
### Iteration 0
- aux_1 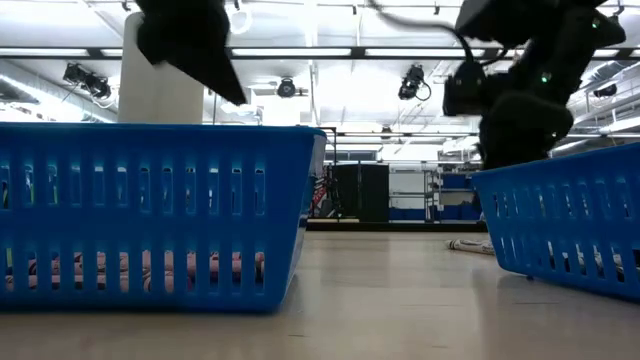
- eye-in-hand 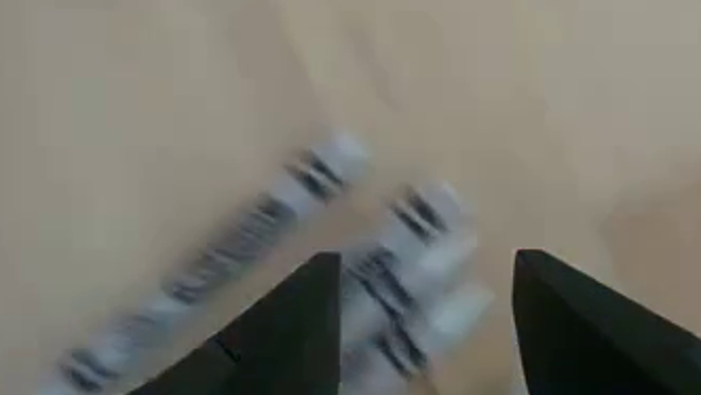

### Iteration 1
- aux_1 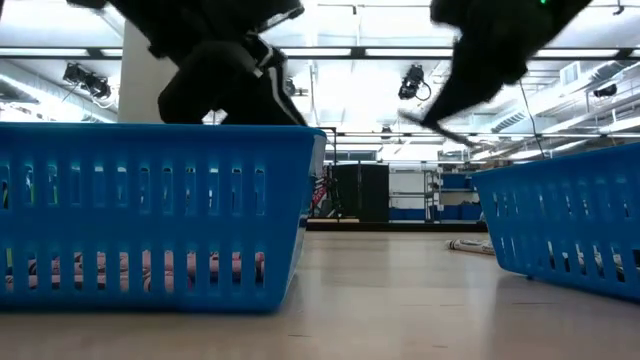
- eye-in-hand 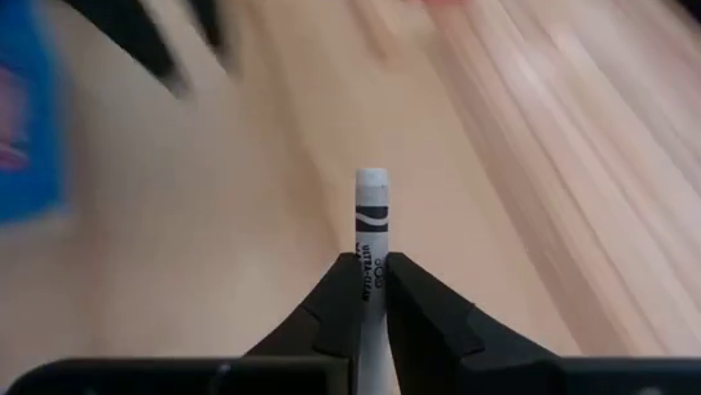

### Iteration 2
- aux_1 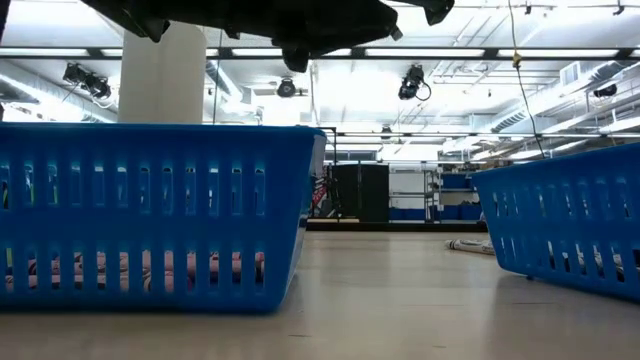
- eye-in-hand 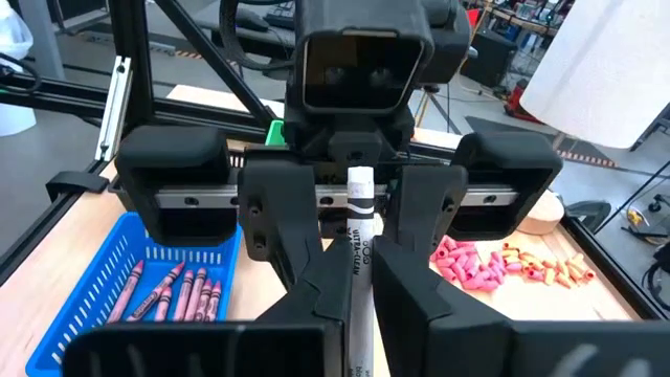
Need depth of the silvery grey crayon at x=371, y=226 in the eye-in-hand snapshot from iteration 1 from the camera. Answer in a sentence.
From the lens, the silvery grey crayon at x=371, y=226 in the eye-in-hand snapshot from iteration 1 is about 10.5 cm away.
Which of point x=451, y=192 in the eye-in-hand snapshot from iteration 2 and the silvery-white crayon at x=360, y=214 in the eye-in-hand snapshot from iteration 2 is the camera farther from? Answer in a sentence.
Comparing how far point x=451, y=192 in the eye-in-hand snapshot from iteration 2 and the silvery-white crayon at x=360, y=214 in the eye-in-hand snapshot from iteration 2 are from the camera, the farther is point x=451, y=192 in the eye-in-hand snapshot from iteration 2.
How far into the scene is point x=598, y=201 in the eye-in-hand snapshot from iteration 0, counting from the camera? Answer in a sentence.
The estimated depth of point x=598, y=201 in the eye-in-hand snapshot from iteration 0 from the camera is 15.2 cm.
